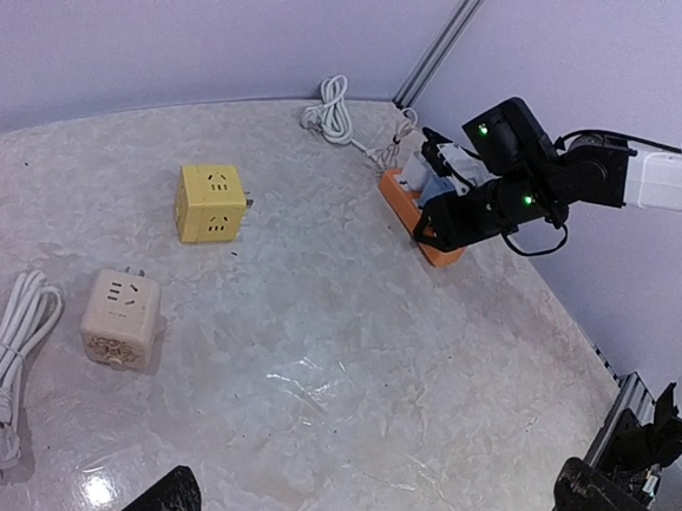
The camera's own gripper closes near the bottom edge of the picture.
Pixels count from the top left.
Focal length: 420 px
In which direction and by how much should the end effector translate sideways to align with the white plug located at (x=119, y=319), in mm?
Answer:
184mm left.
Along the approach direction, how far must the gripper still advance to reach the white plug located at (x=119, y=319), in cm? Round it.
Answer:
17cm.
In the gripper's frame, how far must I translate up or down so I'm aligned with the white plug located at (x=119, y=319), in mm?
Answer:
53mm down.
